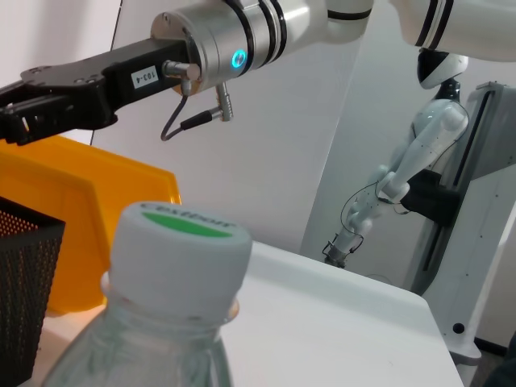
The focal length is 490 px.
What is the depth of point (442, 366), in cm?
52.0
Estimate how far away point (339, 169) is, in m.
2.556
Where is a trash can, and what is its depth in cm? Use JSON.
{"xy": [105, 185], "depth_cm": 51.8}
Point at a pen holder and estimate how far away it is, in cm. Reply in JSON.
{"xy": [20, 283], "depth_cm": 28.4}
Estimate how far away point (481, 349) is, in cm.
277.5
